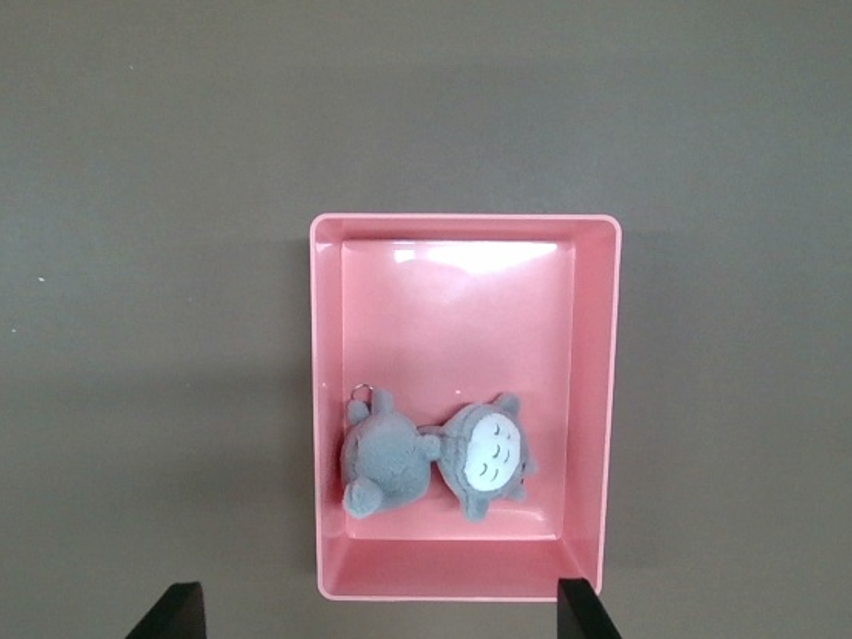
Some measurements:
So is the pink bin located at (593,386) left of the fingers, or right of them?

right

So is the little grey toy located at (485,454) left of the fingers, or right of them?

right

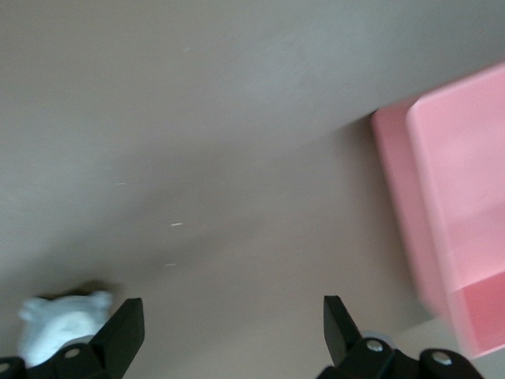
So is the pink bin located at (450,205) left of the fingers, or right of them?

right

